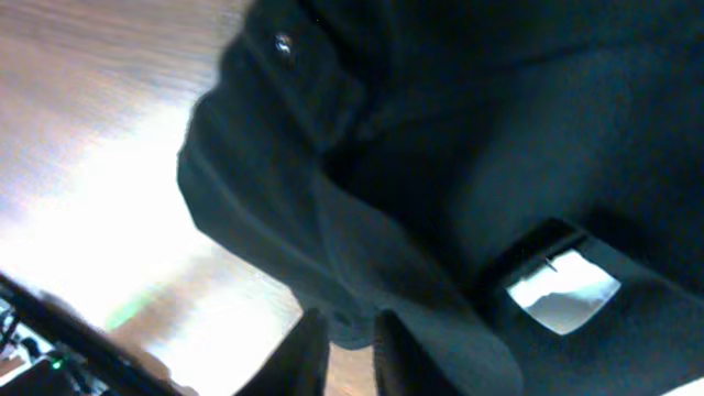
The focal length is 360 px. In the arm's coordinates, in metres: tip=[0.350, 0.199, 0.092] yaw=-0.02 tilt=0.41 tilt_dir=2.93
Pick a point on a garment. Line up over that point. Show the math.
Garment: at (465, 100)
Going straight down, the gripper lands at: (427, 204)
Error right in the picture ~ 0.018 m
Error up in the picture ~ 0.055 m
Picture right, in the arm's axes = (cos(yaw), sin(yaw)) = (cos(-0.02), sin(-0.02)) = (1.000, -0.020)
Picture up, in the arm's axes = (-sin(yaw), cos(yaw)) = (0.020, 1.000)
Move = error right * picture right + error up * picture up = 0.018 * (1.000, -0.020) + 0.055 * (0.020, 1.000) = (0.019, 0.055) m
Goal = tip + move = (0.350, 0.199) + (0.019, 0.055) = (0.369, 0.254) m
Length of the move = sqrt(0.019**2 + 0.055**2) = 0.058 m
Already lined up (within 0.02 m)? 0.058 >= 0.02, so no
